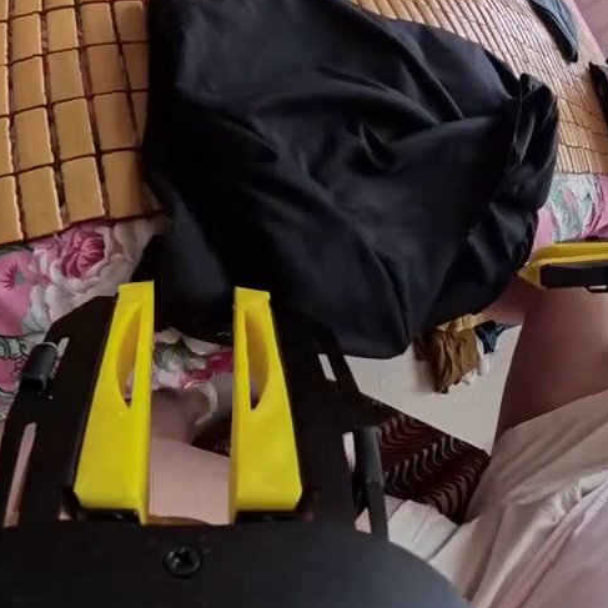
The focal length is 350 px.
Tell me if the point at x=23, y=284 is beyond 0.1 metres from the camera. Yes.
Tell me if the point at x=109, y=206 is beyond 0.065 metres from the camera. Yes.
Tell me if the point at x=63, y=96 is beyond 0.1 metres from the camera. Yes.
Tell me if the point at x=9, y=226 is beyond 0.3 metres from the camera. No.
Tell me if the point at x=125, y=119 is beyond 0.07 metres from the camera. Yes.
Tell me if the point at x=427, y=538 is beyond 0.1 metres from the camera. Yes.
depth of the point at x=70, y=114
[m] Roughly 0.147 metres.
